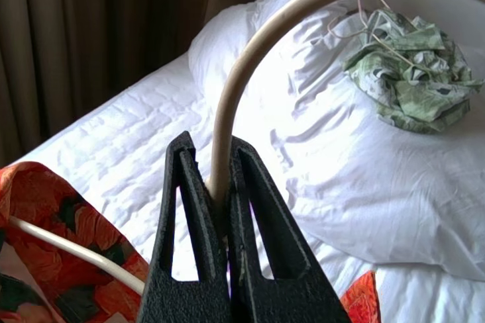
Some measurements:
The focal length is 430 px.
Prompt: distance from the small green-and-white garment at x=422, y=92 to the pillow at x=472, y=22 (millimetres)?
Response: 561 mm

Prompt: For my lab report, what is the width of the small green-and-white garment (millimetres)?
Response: 239 mm

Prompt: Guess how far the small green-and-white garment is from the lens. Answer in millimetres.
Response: 827 mm

